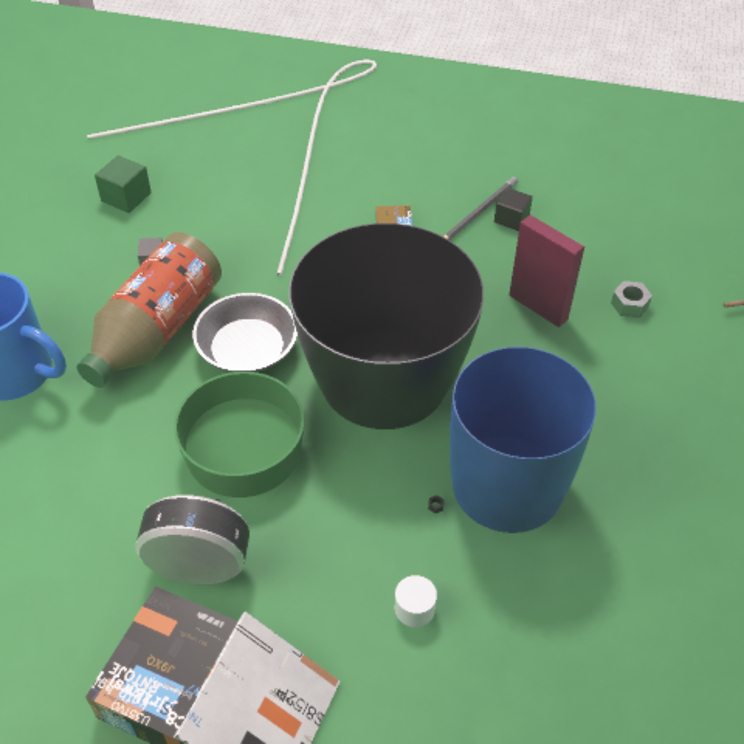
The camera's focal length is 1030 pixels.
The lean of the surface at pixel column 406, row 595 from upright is 89°.
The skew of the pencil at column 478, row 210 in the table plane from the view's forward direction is 40°.
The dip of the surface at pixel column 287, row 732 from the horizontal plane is 35°.
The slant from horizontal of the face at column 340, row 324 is 75°.
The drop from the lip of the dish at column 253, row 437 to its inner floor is 3.1 cm.
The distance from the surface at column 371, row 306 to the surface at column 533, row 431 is 20.0 cm.
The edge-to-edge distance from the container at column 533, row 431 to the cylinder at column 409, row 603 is 7.6 cm.
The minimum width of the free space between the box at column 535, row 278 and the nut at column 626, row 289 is 5.0 cm.
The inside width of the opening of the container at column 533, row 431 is 10.8 cm.
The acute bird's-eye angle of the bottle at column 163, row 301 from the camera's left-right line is 63°.
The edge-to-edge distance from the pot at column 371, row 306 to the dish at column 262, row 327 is 2.0 cm.
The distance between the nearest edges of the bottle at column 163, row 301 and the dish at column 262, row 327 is 0.9 cm.
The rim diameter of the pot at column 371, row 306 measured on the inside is 16.2 cm.
